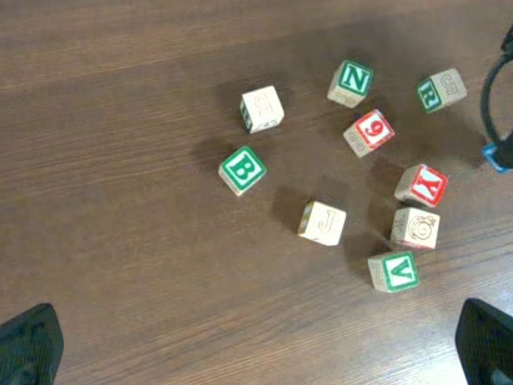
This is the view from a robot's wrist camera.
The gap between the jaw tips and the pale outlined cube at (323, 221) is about 26 cm.
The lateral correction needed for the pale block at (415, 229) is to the right.
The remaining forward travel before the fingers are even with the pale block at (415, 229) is 24 cm.
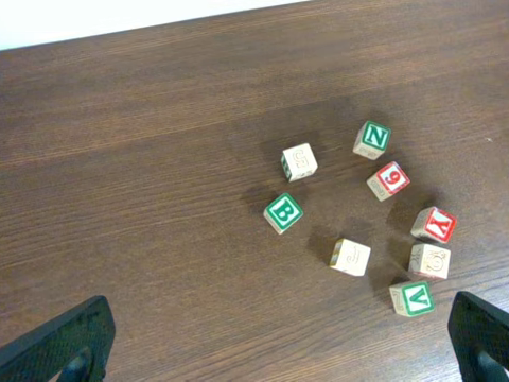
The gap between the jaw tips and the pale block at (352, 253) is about 27 cm.
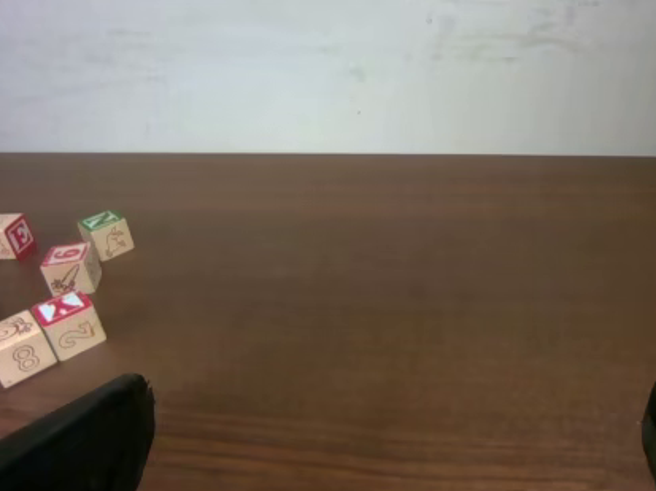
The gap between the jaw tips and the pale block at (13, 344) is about 32 cm.
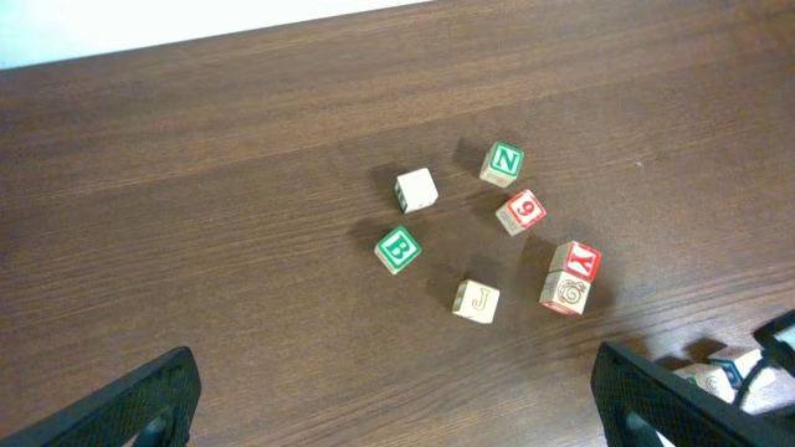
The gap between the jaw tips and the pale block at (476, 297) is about 27 cm.
